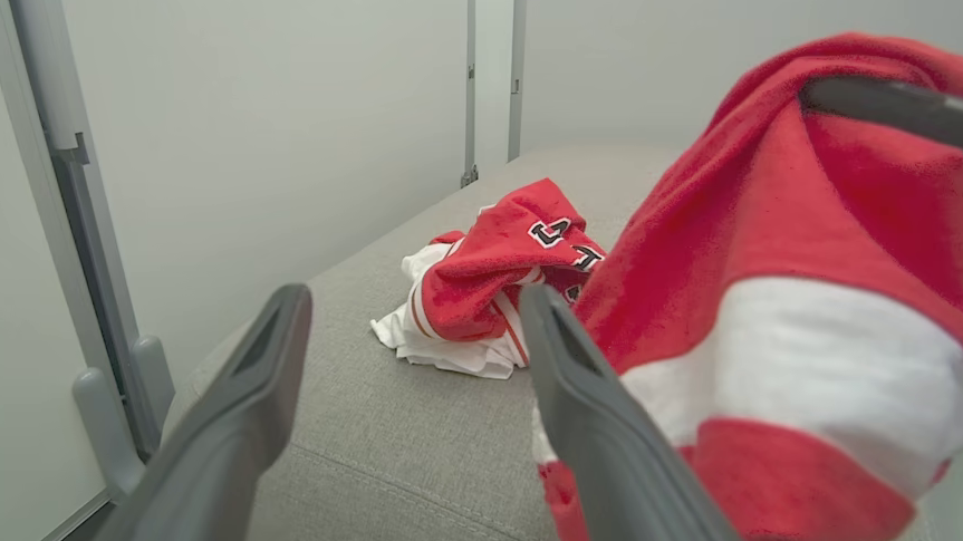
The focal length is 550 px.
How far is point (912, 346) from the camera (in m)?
0.094
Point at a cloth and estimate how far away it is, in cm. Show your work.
Position in the image: (455, 329)
Opposite edges: (397, 355), (586, 234)
Apparent size = √((586 − 397)² + (355 − 234)²) = 224 px
Real size ≈ 16.3 cm
Distance = focal length × real size / apparent size = 550 × 16.3 / 224 = 40.0 cm
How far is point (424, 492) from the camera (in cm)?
33.0
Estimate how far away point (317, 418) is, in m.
0.383
